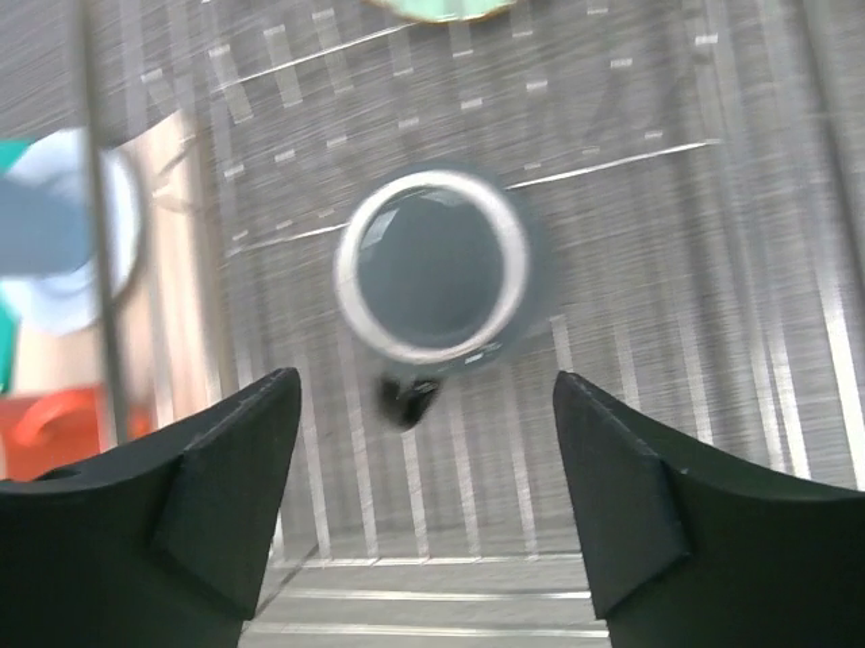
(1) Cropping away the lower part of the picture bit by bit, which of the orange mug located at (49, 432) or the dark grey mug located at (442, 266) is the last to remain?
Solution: The dark grey mug.
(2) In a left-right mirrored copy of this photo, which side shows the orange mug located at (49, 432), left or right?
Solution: Right.
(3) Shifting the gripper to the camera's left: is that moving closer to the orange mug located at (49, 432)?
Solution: Yes.
